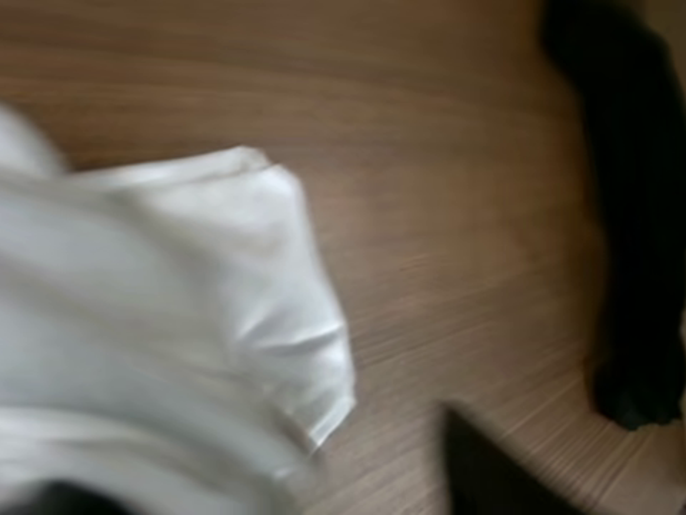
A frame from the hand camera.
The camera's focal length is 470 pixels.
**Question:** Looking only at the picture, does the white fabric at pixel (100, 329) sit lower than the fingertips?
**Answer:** no

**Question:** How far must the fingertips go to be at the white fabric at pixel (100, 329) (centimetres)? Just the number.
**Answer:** 12.6

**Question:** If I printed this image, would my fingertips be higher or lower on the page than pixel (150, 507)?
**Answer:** higher

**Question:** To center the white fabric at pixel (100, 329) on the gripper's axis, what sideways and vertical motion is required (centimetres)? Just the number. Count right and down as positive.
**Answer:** -8.5, 3.7

